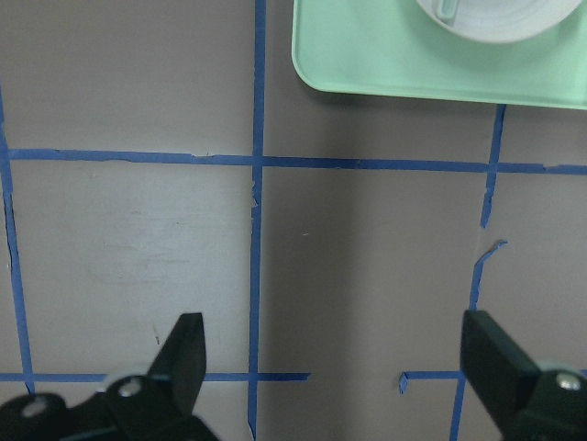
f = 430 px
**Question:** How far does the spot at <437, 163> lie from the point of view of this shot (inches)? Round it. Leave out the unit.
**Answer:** 17

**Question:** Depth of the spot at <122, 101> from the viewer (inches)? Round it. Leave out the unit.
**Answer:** 16

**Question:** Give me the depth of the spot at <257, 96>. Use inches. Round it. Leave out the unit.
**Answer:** 16

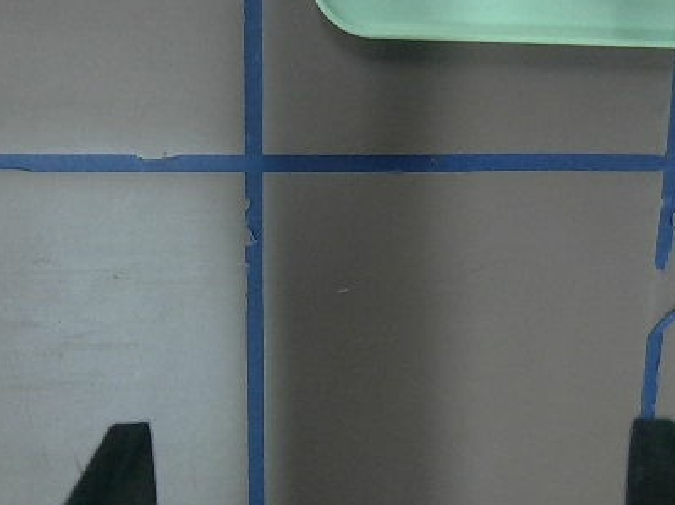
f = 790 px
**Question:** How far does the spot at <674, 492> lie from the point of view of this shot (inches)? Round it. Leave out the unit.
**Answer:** 5

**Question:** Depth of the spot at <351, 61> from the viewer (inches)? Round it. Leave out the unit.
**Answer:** 17

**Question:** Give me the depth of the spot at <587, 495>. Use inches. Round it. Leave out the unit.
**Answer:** 19

